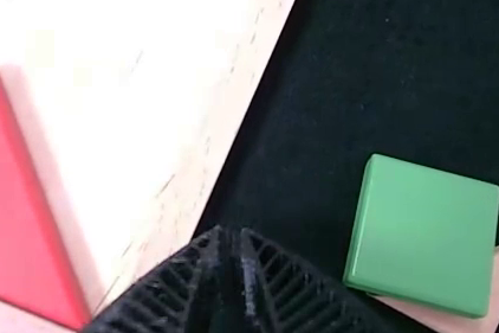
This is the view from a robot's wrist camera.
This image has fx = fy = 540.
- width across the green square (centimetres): 3.6
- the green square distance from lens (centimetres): 13.5
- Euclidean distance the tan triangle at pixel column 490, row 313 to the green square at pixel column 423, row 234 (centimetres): 3.0
